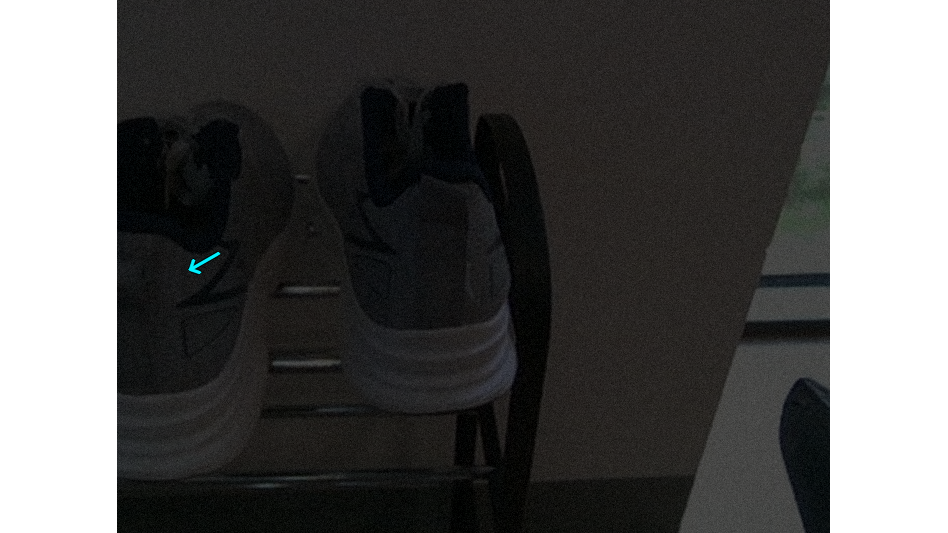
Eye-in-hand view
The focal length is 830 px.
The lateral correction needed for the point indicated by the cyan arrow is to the left.
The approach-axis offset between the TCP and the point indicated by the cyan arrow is 20.2 centimetres.
